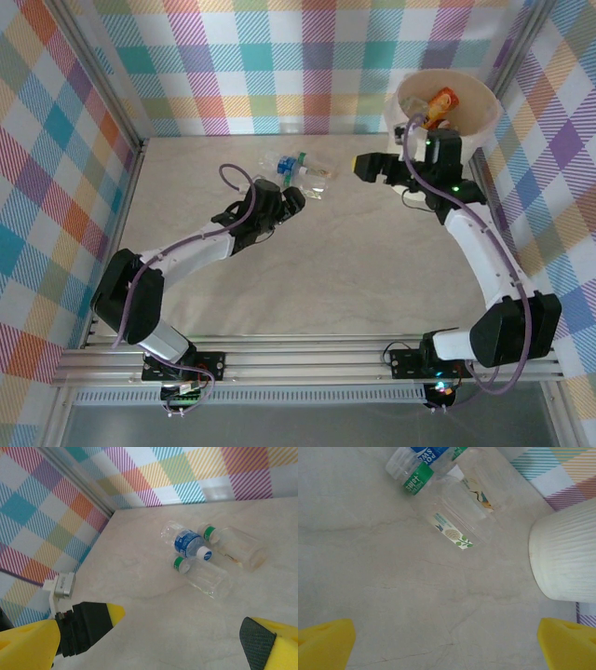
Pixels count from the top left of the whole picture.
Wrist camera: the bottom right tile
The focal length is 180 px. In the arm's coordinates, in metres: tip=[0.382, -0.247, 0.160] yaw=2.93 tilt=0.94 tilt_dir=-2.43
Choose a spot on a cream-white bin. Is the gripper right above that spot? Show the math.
Cream-white bin: pixel (565, 559)
Where the gripper would land: (363, 616)
Gap right in the picture: about 0.352 m
Gap up in the picture: about 0.099 m
Picture right, in the arm's axes = (cos(yaw), sin(yaw)) = (cos(2.93), sin(2.93)) = (-0.978, 0.210)
Picture up, in the arm's axes = (-sin(yaw), cos(yaw)) = (-0.210, -0.978)
Move = gap right * picture right + gap up * picture up = 0.352 * (-0.978, 0.210) + 0.099 * (-0.210, -0.978) = (-0.365, -0.023) m
Goal = tip + move = (0.382, -0.247) + (-0.365, -0.023) = (0.017, -0.270) m
Distance to move = sqrt((-0.365)^2 + (-0.023)^2) = 0.366 m
Lined up (within 0.02 m)? 0.366 >= 0.02, so no
